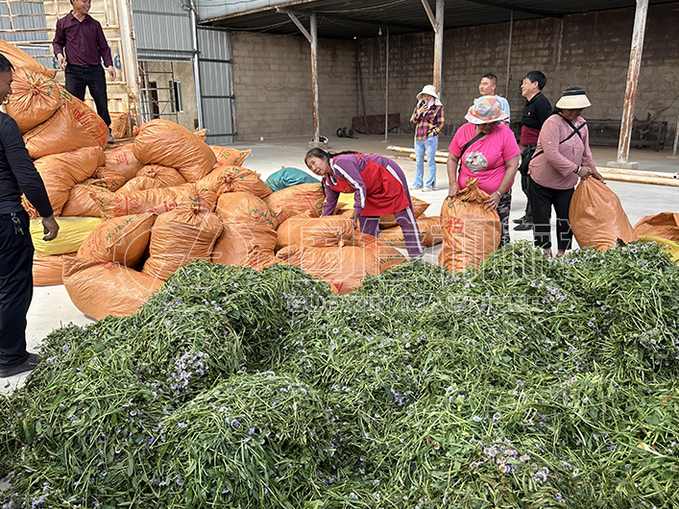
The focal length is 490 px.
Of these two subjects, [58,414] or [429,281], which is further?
[429,281]

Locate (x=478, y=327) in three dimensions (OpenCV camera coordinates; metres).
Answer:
(0.52, 0.27, 1.82)

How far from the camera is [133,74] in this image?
5575 millimetres

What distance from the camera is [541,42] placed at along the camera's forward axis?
13.0m

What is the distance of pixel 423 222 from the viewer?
4.27 meters

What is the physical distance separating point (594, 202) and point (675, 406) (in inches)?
81.7

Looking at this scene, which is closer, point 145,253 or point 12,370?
point 12,370

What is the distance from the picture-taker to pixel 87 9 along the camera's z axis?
179 inches

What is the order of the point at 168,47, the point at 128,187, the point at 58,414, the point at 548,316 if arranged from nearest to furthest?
the point at 58,414 < the point at 548,316 < the point at 128,187 < the point at 168,47

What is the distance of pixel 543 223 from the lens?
3538 millimetres

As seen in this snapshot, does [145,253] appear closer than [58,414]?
No

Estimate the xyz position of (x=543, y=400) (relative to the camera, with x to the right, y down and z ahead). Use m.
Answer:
(0.62, 0.44, 1.48)

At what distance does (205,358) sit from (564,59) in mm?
13725

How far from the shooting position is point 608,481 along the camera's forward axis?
4.14 ft

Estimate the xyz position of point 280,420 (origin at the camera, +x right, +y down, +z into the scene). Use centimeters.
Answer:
(-16, 46, 136)

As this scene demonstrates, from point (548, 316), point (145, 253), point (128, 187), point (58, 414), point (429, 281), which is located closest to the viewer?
point (58, 414)

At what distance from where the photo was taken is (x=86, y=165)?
152 inches

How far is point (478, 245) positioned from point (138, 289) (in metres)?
2.10

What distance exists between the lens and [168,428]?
1.42 m

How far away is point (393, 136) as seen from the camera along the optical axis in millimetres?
15750

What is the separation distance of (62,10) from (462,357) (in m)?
6.04

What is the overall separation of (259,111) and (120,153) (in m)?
10.7

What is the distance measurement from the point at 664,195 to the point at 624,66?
718 centimetres
